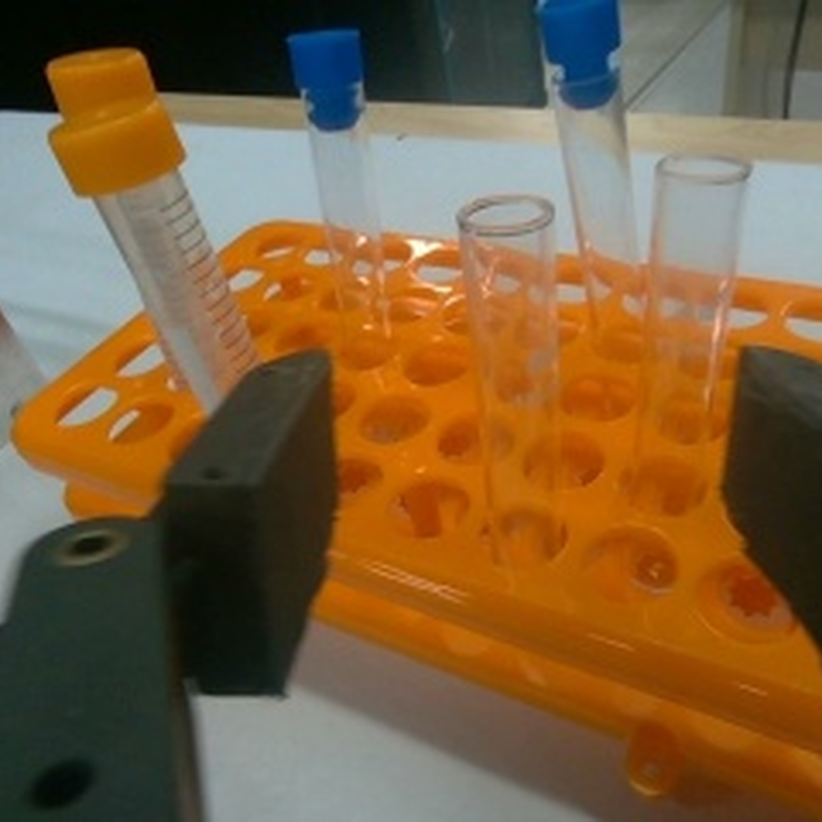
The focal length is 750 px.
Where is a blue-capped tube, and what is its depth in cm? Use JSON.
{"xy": [327, 53], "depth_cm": 16.6}
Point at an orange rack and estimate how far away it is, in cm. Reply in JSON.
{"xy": [638, 635], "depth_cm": 13.2}
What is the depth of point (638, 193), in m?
0.36
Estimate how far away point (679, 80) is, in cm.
230.3
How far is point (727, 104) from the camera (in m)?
1.49
